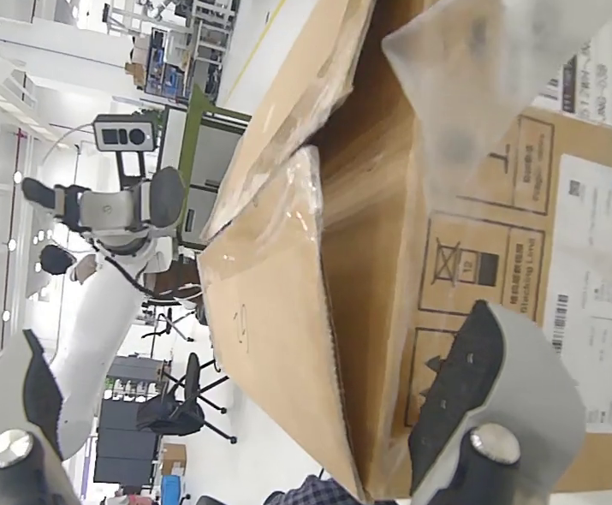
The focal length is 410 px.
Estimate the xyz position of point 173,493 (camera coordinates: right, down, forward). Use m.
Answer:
(-1.440, 2.593, 3.938)

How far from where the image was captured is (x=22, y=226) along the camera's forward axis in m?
5.969

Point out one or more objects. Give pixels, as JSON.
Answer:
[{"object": "box", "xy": [389, 213]}]

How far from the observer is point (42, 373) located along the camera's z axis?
9.4cm

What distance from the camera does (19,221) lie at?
5.992m

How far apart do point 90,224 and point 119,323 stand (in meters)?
0.167

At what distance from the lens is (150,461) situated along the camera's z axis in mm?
4512

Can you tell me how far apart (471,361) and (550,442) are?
0.021 m

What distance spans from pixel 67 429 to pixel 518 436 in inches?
22.85

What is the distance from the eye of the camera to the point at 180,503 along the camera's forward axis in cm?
385.6

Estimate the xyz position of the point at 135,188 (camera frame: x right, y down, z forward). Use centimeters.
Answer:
(-18.1, -6.6, 42.0)

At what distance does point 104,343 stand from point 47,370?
1.542 feet

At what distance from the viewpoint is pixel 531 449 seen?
0.075 metres

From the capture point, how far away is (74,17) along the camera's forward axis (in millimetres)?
5749

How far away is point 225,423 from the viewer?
123.65 inches
